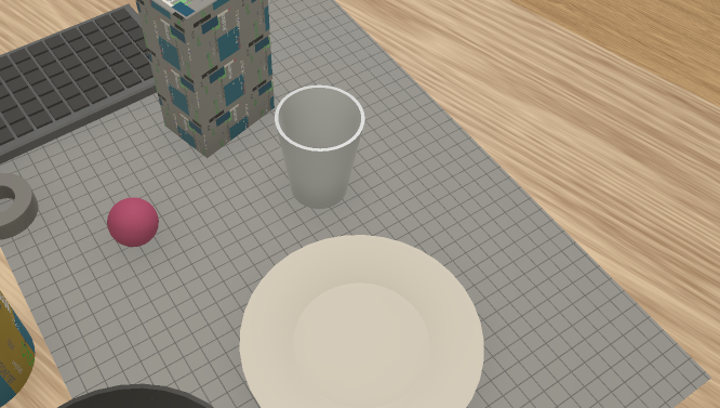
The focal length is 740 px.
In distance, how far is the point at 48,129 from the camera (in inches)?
27.69

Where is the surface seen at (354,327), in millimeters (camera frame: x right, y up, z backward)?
(-5, -101, -606)

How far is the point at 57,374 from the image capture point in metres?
0.573

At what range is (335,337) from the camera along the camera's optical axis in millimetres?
600

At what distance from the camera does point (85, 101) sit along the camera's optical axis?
0.724 metres

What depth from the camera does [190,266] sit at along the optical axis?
2.090 ft

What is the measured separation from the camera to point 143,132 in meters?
0.726

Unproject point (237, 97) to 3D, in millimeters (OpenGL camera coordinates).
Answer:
(-115, 99, -692)

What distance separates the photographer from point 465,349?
1.936ft

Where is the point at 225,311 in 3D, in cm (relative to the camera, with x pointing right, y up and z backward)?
(-11.2, -8.9, -61.3)

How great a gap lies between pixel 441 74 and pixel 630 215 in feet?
0.807

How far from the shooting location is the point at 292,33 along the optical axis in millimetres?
824

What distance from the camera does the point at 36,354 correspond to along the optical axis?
1.910 feet
